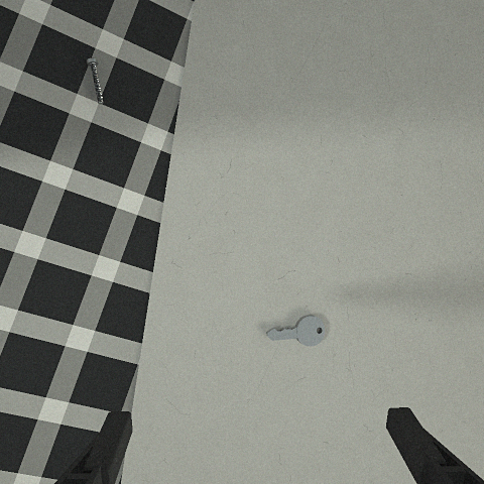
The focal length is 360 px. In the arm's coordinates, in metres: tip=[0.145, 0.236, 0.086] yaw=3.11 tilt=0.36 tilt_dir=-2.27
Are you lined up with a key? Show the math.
Key: pixel (301, 331)
Going straight down, the gripper lands at: (209, 342)
Gap right in the picture: about 0.059 m
Gap up in the picture: about 0.004 m
Picture right, in the arm's axes = (cos(yaw), sin(yaw)) = (cos(3.11), sin(3.11)) = (-1.000, 0.032)
Picture up, in the arm's axes = (-sin(yaw), cos(yaw)) = (-0.032, -1.000)
Move = gap right * picture right + gap up * picture up = 0.059 * (-1.000, 0.032) + 0.004 * (-0.032, -1.000) = (-0.059, -0.002) m
Goal = tip + move = (0.145, 0.236) + (-0.059, -0.002) = (0.086, 0.234) m
Length of the move = sqrt((-0.059)^2 + (-0.002)^2) = 0.059 m
Lined up (within 0.02 m)? 0.059 >= 0.02, so no
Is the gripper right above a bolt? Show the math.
Bolt: pixel (96, 79)
Going straight down, the gripper lands at: (209, 342)
Gap right in the picture: about -0.064 m
Gap up in the picture: about 0.149 m
Picture right, in the arm's axes = (cos(yaw), sin(yaw)) = (cos(3.11), sin(3.11)) = (-1.000, 0.032)
Picture up, in the arm's axes = (-sin(yaw), cos(yaw)) = (-0.032, -1.000)
Move = gap right * picture right + gap up * picture up = -0.064 * (-1.000, 0.032) + 0.149 * (-0.032, -1.000) = (0.059, -0.151) m
Goal = tip + move = (0.145, 0.236) + (0.059, -0.151) = (0.204, 0.085) m
Length of the move = sqrt(0.059^2 + (-0.151)^2) = 0.162 m
Lined up (within 0.02 m)? 0.162 >= 0.02, so no
